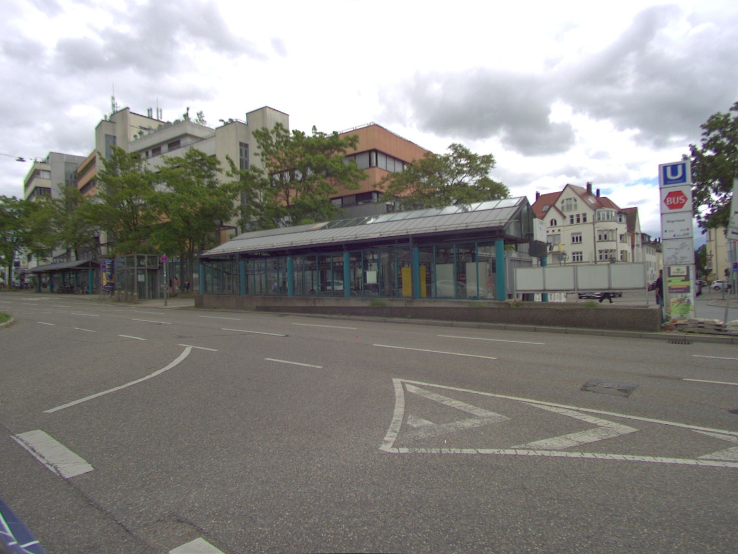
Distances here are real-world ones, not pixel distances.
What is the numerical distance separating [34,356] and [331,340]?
5.72 meters

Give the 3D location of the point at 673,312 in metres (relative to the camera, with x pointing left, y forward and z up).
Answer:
(-8.96, 13.80, -1.01)

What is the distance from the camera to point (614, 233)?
74822 millimetres

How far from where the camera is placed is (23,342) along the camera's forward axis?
9.54 metres

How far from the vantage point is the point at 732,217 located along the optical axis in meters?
11.7

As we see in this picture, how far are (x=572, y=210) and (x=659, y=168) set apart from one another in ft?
227

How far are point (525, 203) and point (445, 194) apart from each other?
8330 mm

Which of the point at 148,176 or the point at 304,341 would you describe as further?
the point at 148,176

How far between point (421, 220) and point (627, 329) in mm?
9885

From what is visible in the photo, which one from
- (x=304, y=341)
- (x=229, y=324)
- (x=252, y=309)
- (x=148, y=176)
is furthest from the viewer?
(x=148, y=176)

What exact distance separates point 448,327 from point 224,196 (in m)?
27.8

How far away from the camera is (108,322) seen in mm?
14412

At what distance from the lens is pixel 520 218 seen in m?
19.0

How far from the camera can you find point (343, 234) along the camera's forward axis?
2165cm

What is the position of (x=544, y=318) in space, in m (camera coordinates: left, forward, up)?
(-5.51, 14.64, -1.28)

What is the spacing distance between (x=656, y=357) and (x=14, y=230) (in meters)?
76.5

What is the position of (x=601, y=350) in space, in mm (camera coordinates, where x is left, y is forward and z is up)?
(-4924, 9888, -1512)

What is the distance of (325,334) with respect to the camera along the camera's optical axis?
39.2 ft

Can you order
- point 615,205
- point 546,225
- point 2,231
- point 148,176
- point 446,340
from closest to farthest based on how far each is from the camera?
point 446,340 < point 546,225 < point 148,176 < point 2,231 < point 615,205

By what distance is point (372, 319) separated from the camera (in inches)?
717

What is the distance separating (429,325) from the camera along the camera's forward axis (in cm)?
1640

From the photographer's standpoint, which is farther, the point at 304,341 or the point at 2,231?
the point at 2,231
